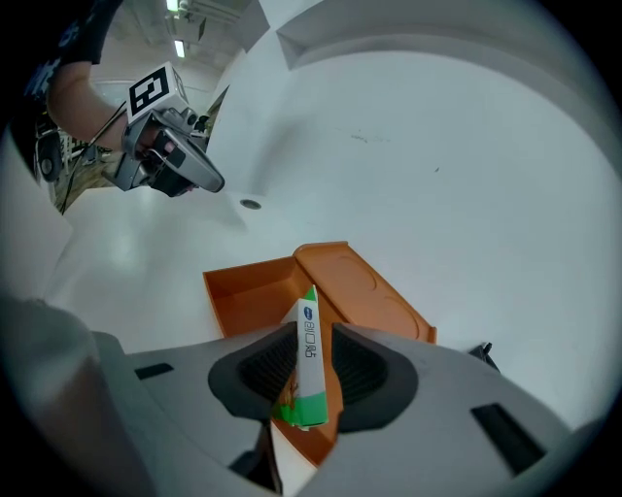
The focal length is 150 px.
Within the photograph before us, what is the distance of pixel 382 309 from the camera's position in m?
0.26

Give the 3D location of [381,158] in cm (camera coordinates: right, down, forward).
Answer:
(17.6, -22.9, 31.8)

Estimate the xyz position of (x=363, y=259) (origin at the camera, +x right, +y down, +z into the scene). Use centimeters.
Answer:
(13.6, 2.8, 37.0)

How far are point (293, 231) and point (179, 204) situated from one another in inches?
15.69

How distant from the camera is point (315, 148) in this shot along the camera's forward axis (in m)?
0.46

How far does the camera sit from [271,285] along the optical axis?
0.27 metres

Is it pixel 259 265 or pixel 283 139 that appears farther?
pixel 283 139

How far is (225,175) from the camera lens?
2.660 feet

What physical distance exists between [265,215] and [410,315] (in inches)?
21.51

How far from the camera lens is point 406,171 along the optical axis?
11.13 inches

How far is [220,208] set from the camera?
0.44m

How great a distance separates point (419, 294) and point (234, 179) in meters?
1.10

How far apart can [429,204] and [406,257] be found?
0.422ft

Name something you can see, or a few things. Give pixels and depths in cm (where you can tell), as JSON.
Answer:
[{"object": "bandage box", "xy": [307, 358]}, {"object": "orange box", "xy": [253, 292], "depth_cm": 24.5}]

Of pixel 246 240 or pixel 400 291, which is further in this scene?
pixel 246 240

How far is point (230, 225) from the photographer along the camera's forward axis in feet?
1.30

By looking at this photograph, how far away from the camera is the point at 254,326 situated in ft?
0.66

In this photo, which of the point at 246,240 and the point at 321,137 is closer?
the point at 246,240
